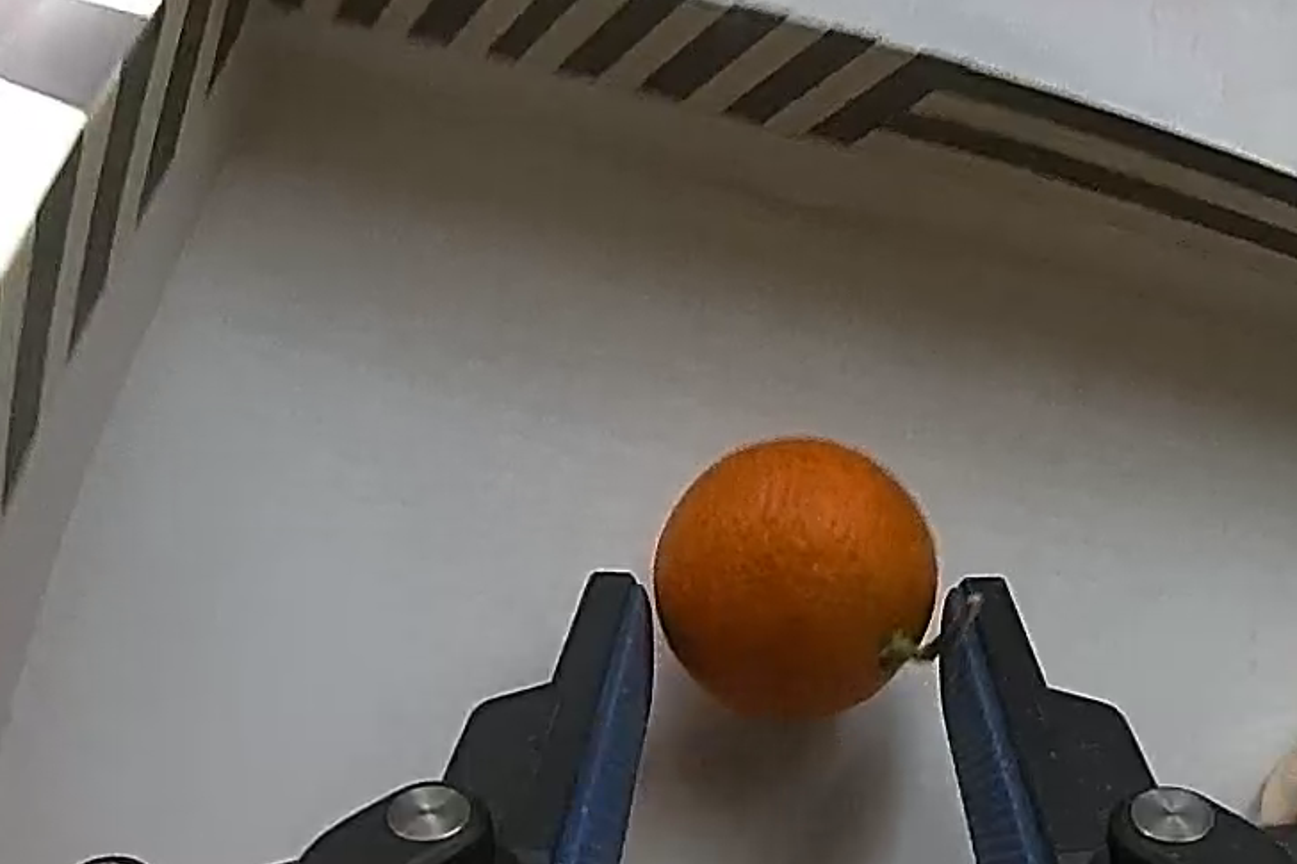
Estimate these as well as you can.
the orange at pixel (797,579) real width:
31 mm
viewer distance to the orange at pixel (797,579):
108 mm
